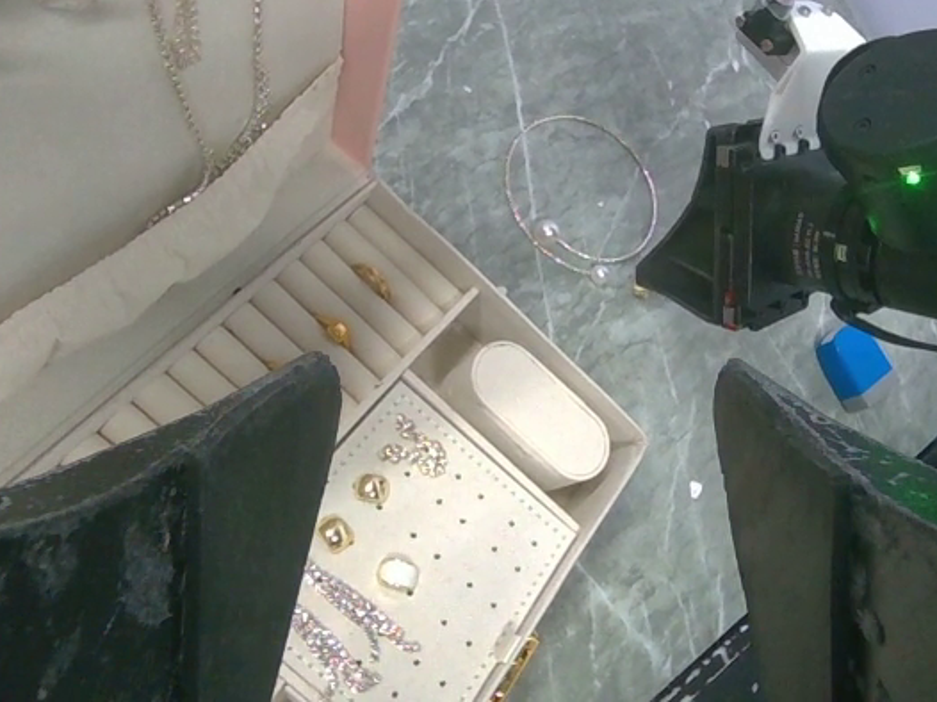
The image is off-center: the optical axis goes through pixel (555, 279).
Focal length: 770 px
Using the camera's axis convention (x right, y down, z forward), give the vector in m that goes from the gripper's fingertips to the lid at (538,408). Answer: (-0.001, 0.036, 0.170)
